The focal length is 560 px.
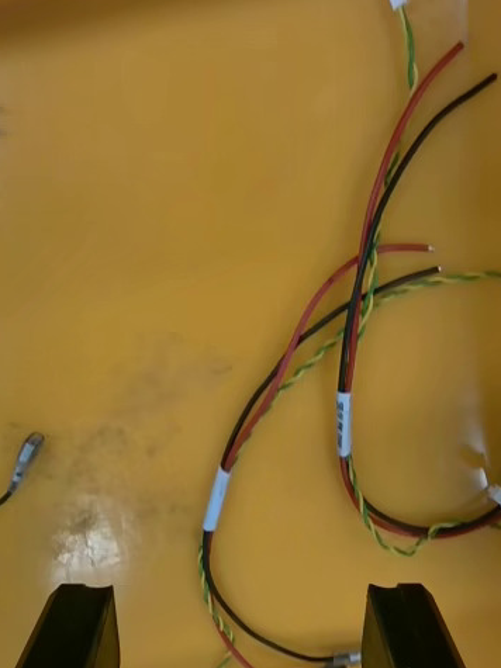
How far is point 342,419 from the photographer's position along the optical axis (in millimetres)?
173

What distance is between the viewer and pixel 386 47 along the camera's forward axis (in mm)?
144

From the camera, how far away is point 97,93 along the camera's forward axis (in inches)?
5.71

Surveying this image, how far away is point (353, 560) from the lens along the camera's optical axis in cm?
19.8

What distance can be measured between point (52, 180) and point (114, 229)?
0.069ft

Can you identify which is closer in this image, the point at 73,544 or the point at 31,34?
the point at 31,34

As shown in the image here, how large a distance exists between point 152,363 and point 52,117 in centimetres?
7.5

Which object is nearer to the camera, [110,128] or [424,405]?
[110,128]

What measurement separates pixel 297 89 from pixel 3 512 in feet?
0.54

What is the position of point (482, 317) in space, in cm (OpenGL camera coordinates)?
(7.0, 0.5, -16.9)

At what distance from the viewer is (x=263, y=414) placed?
0.17 m

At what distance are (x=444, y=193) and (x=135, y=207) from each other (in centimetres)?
8.7

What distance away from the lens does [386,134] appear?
15.1cm

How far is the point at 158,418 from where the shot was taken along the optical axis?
0.581 ft

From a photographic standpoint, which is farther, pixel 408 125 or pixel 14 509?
pixel 14 509

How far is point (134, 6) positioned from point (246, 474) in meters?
0.14

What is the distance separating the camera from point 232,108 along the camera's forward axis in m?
0.15

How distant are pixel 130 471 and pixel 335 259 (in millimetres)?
96

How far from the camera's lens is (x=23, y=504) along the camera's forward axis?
18.6cm

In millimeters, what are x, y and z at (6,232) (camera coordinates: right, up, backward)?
(-69, 29, -156)

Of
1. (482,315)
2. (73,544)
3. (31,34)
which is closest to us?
(31,34)

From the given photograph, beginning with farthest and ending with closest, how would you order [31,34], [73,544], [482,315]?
[73,544] > [482,315] > [31,34]

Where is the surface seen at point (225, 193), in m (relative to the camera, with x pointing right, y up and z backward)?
(-0.007, 0.039, -0.155)
